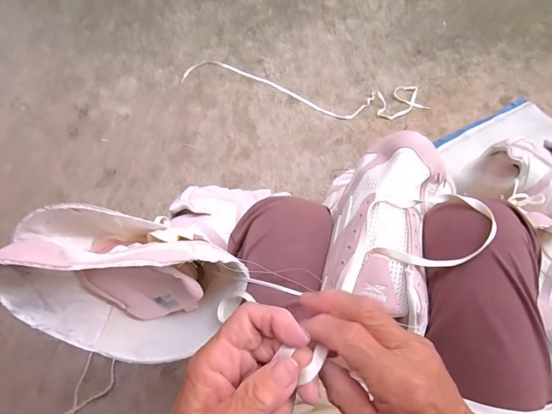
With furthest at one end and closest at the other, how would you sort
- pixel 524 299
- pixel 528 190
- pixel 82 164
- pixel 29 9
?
pixel 29 9, pixel 82 164, pixel 528 190, pixel 524 299

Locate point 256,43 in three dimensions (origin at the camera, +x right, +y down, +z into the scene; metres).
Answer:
(-0.056, -0.506, 1.061)

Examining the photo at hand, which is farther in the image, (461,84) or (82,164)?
(82,164)

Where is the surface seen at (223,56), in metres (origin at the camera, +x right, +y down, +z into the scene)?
(-0.156, -0.456, 1.047)

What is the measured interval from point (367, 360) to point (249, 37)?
108.3 cm

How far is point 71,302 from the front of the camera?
352mm

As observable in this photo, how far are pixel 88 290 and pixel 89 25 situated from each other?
3.792 feet

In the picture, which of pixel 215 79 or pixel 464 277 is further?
pixel 215 79

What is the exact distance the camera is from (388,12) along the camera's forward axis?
1034 millimetres

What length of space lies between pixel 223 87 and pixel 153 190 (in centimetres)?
35.8

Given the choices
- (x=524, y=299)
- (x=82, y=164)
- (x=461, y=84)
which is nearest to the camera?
(x=524, y=299)

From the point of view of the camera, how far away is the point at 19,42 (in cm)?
120.0

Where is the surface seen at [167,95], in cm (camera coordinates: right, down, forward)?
(-31.4, -32.7, 103.0)

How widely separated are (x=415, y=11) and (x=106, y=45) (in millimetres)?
989

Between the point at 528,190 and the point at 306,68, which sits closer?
the point at 528,190

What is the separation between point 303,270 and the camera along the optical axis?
34.4cm

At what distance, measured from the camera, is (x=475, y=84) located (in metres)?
0.890

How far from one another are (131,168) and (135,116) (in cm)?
17.5

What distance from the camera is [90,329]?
0.368 meters

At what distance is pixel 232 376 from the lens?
207mm

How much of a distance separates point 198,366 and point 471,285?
0.237 metres

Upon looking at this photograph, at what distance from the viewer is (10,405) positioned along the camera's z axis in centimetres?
79.0

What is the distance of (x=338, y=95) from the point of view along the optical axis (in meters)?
0.935
